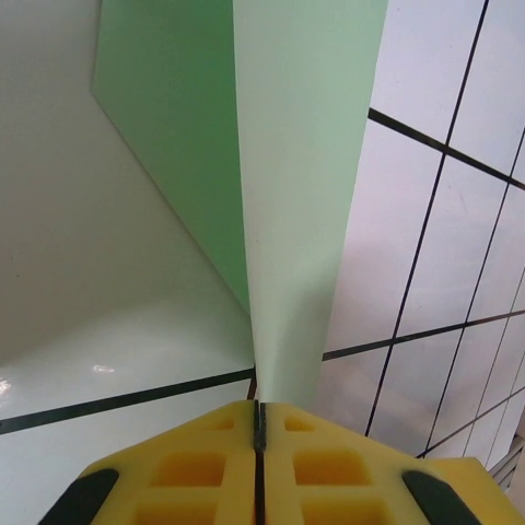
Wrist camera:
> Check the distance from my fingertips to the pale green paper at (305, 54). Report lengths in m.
It's 0.107 metres.
